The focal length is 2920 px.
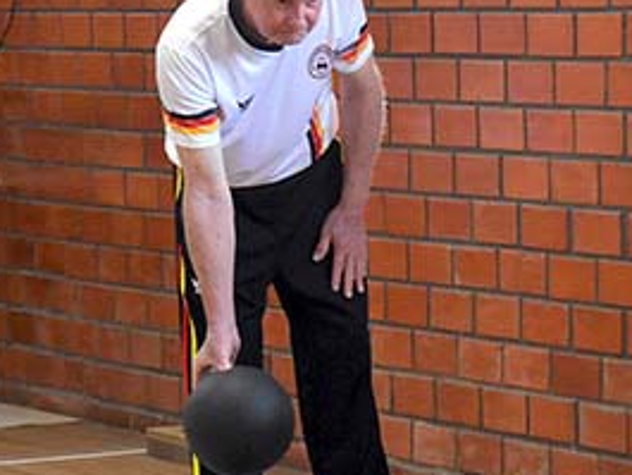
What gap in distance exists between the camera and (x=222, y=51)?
5393 mm

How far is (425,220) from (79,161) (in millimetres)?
1787

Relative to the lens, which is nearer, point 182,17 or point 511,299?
point 182,17

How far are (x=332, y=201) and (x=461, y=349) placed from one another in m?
1.42

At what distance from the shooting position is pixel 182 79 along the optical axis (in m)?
5.35

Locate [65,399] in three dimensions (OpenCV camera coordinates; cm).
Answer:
(-75, 49, 875)

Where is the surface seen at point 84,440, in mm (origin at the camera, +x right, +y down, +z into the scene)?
(-651, 570, 8199)

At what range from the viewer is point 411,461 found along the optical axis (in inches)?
283

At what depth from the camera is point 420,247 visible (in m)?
7.14

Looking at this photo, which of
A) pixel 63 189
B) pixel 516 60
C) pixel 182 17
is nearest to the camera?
pixel 182 17

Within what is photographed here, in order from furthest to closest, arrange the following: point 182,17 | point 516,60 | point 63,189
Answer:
point 63,189
point 516,60
point 182,17

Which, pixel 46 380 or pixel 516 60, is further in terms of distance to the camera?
pixel 46 380

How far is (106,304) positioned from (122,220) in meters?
0.28

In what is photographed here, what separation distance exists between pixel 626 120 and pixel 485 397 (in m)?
0.85

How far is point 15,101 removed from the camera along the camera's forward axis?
29.3 feet

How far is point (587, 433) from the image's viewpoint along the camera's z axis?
6.63m

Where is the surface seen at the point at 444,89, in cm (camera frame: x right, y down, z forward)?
(31, -36, 704)

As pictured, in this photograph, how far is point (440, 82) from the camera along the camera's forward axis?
705 cm

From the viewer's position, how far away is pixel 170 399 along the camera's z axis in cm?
822

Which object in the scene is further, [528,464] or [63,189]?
[63,189]

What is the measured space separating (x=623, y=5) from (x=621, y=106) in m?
0.22

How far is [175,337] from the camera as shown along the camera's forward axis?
26.8ft

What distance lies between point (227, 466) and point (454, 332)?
5.90ft
